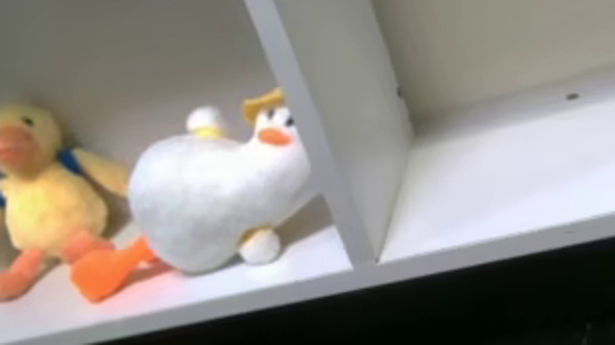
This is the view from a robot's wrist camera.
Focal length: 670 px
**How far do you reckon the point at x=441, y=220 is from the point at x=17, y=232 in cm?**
approx 30.2 cm

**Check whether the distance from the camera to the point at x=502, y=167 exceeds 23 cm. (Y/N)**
Y

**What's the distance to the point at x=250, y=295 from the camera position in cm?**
It's roughly 34.7 cm from the lens.

